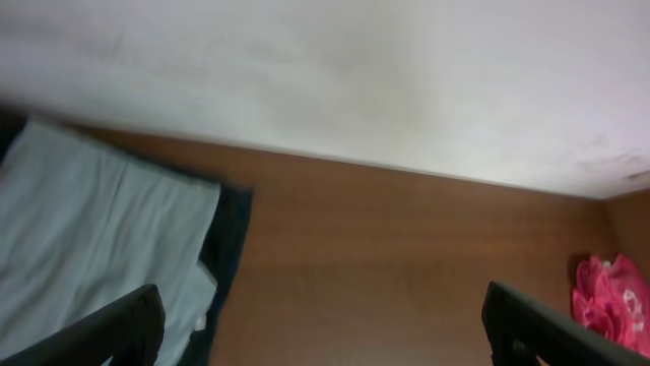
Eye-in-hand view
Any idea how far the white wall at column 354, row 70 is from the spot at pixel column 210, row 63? About 5.0 in
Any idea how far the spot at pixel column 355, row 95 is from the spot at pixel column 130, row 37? About 7.9 in
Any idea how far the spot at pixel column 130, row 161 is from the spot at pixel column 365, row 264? About 12.4 in
